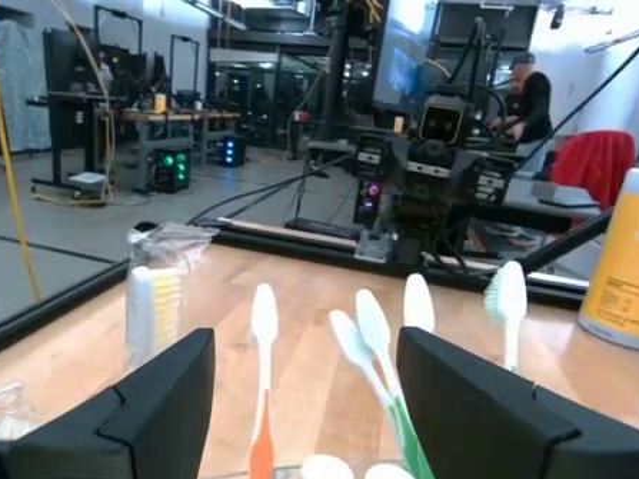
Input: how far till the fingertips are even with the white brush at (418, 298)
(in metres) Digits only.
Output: 0.11
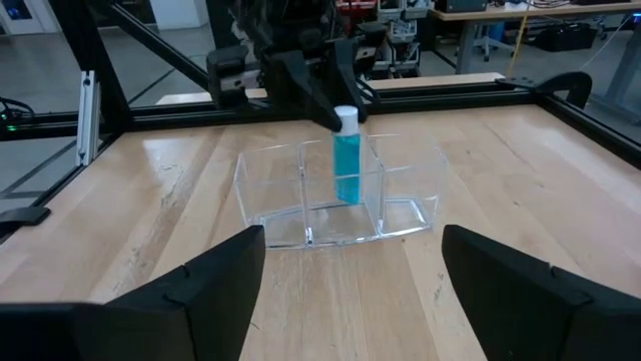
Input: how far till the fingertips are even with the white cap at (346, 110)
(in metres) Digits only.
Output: 0.19
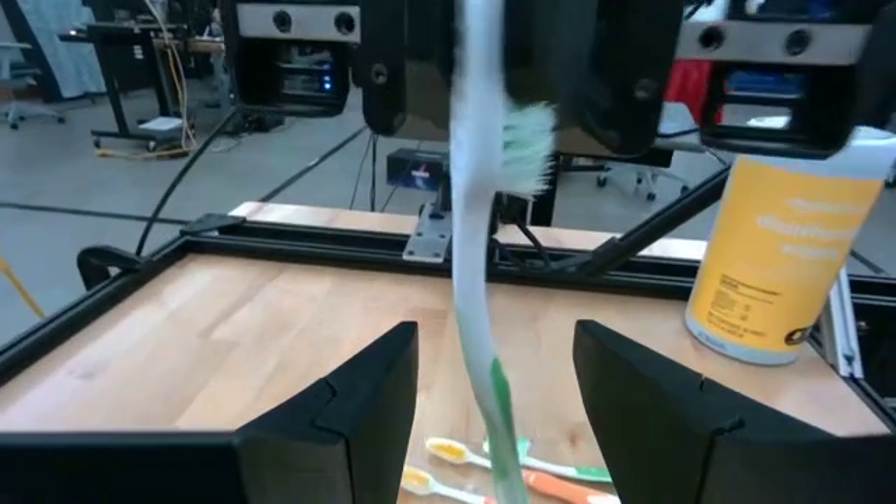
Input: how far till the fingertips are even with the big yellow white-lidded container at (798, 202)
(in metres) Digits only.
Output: 0.26
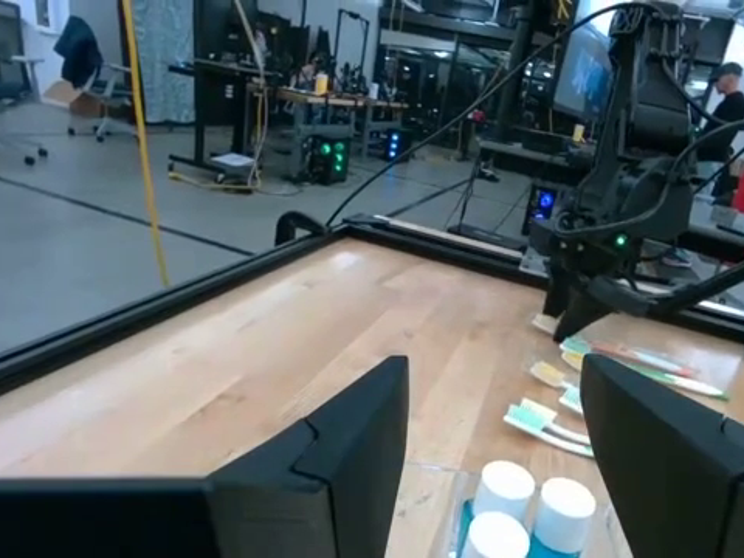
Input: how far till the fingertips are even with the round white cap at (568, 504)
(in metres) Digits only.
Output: 0.07
